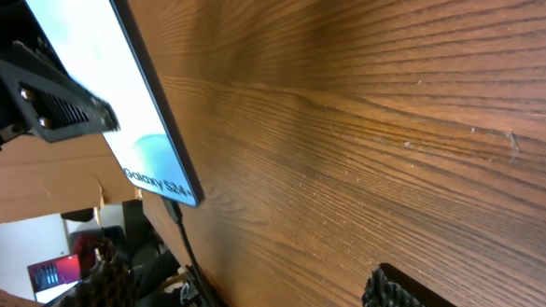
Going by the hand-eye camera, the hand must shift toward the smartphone up.
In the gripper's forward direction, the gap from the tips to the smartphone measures 8.4 centimeters.
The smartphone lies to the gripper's left.
